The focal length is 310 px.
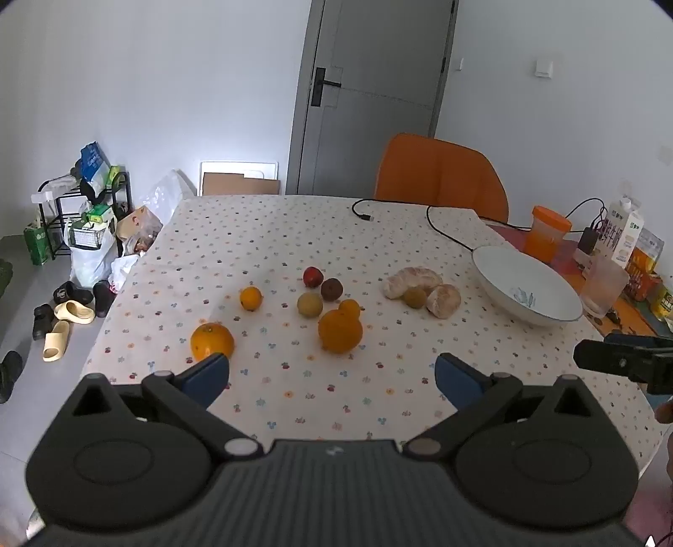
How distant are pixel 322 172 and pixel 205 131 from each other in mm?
735

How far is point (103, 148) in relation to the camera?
1.38 metres

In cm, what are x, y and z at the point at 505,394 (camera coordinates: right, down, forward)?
(5.1, 3.4, 7.9)

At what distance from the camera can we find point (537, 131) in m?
0.99

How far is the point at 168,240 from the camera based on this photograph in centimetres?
42.7

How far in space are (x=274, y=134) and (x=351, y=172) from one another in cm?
51.8

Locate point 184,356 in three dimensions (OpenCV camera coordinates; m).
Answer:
(-0.139, 0.069, 0.260)

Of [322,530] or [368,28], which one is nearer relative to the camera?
[322,530]

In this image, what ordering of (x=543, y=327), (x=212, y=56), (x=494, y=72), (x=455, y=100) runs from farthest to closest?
1. (x=455, y=100)
2. (x=212, y=56)
3. (x=494, y=72)
4. (x=543, y=327)

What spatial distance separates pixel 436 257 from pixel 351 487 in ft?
1.61

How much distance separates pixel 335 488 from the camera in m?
0.05

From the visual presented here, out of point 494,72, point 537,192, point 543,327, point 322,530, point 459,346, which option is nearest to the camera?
point 322,530

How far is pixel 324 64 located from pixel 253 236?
147.1cm

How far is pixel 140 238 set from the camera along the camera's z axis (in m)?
1.51

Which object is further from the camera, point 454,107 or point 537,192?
point 454,107

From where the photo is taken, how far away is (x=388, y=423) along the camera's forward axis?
0.775 feet

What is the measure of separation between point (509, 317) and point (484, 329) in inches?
2.60

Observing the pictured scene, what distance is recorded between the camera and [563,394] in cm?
7.3

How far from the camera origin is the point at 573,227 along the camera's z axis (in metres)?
0.89

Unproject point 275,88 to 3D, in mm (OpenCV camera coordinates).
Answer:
(-327, -1061, 1471)

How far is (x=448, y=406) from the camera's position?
253 millimetres

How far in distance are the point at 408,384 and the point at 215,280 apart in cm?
25.2

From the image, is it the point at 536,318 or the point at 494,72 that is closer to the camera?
the point at 536,318
